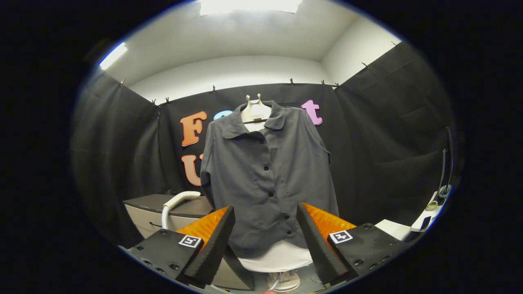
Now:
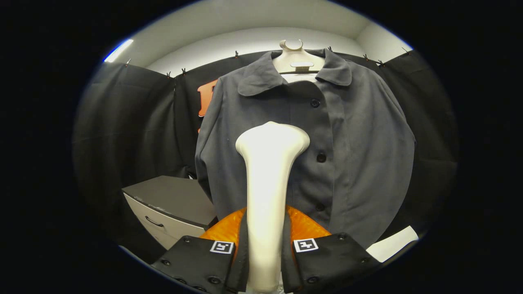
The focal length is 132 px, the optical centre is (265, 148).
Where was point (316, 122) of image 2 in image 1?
[262, 151]
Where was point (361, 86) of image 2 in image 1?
[291, 125]
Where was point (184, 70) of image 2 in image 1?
[167, 99]
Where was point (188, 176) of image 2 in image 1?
hidden
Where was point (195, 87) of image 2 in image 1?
[177, 117]
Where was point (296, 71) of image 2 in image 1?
[254, 121]
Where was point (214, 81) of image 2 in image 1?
[195, 114]
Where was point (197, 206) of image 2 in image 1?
[199, 207]
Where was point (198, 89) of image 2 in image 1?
[181, 120]
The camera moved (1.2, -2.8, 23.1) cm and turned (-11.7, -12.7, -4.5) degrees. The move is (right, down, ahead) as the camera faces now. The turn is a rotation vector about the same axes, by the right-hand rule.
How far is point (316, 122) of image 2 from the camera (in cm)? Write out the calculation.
Same point in image 1: (262, 151)
Lens distortion: too large to triangulate
Depth by eye ≈ 18.2 cm
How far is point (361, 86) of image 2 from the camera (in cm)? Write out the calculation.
Same point in image 1: (291, 125)
Lens distortion: too large to triangulate
Depth by eye ≈ 17.2 cm
